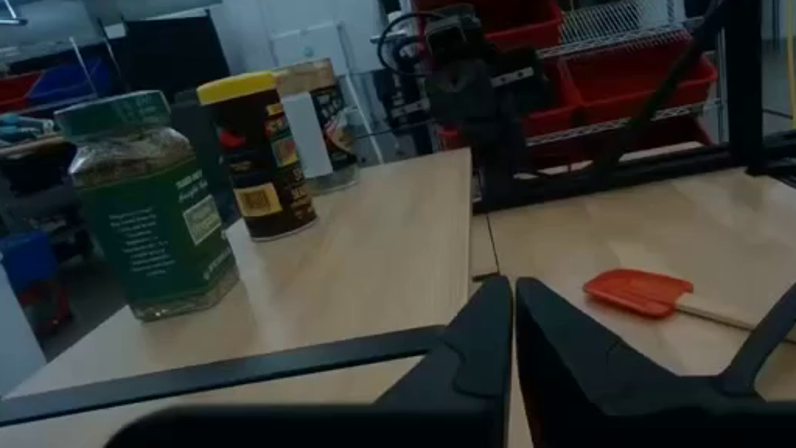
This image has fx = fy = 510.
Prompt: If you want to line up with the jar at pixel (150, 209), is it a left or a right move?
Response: Left

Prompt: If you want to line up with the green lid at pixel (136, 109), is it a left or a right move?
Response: Left

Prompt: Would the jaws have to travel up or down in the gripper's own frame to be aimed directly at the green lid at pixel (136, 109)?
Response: Up

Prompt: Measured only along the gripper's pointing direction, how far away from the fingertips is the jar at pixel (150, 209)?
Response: Approximately 11.9 centimeters

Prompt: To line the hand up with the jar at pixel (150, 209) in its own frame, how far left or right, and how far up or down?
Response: Left by 15.9 centimeters, then down by 2.0 centimeters

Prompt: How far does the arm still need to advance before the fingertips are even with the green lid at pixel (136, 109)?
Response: Approximately 13.3 centimeters

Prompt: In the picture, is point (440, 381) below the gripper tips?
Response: Yes

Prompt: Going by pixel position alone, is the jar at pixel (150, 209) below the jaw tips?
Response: No

